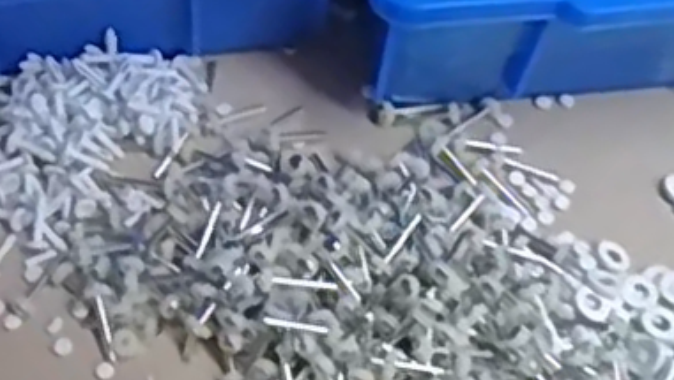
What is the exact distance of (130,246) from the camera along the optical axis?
44.6 cm

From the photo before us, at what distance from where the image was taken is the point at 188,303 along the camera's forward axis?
425 mm

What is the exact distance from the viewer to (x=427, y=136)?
492 mm

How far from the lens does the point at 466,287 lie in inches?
17.34

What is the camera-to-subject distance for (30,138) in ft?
1.513

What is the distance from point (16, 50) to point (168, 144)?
0.086 m

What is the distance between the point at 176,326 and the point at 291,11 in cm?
15.9

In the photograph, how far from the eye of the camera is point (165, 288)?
43.4 centimetres

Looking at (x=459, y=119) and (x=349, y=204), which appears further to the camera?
(x=459, y=119)

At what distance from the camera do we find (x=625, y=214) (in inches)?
19.27

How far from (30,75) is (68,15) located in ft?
0.146

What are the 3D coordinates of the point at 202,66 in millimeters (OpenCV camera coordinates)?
(-67, -62, 502)

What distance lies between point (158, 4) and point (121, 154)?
75mm

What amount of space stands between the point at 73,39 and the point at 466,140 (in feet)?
0.635

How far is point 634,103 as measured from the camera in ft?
1.716

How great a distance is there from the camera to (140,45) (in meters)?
0.484

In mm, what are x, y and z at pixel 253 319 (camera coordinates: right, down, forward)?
(-35, 53, 423)

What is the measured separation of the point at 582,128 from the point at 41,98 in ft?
0.859

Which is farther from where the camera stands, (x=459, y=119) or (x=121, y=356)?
(x=459, y=119)

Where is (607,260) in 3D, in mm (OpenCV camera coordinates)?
(118, 31, 472)
